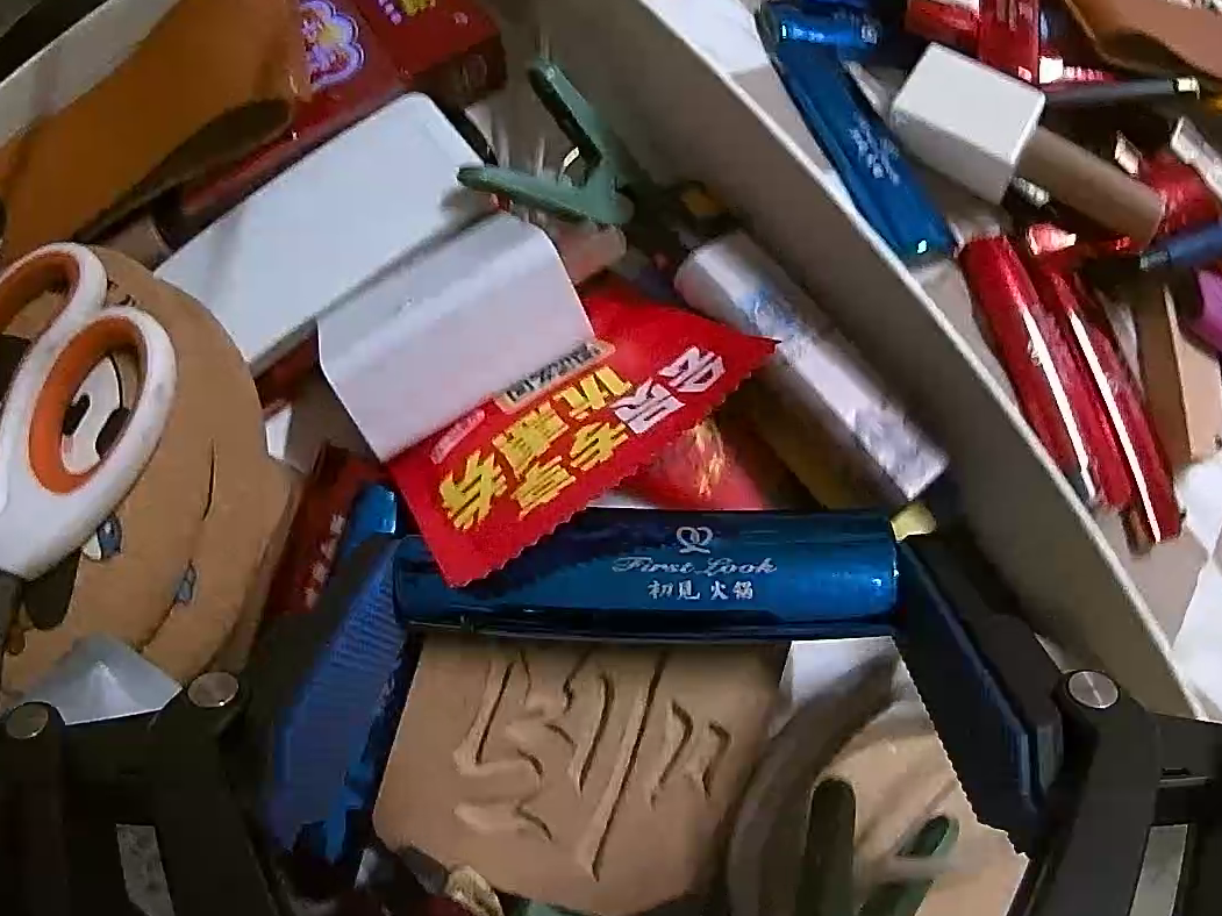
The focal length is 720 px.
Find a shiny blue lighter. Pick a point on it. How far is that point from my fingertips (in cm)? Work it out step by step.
Where the fingertips would meet: at (660, 551), depth ≈ 12.9 cm
Shiny blue lighter: at (623, 573), depth ≈ 10.6 cm
Ahead = object depth - fingertip depth = 10.6 - 12.9 = -2.3 cm
Right of the fingertips ≈ -0.6 cm
Down from the fingertips ≈ -0.3 cm
Total distance = √(ahead² + right² + down²) = √((-2.3)² + (-0.6)² + (-0.3)²) = 2.4 cm
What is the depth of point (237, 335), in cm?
13.4
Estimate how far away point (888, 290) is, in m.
0.120
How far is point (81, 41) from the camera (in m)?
0.129
